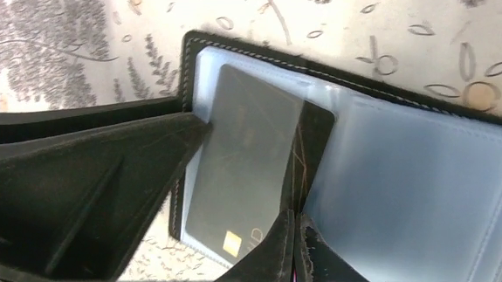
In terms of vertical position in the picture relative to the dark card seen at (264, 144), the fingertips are further down.
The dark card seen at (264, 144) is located 3 centimeters from the end effector's fingertips.
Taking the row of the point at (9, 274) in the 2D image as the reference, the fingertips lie above it.
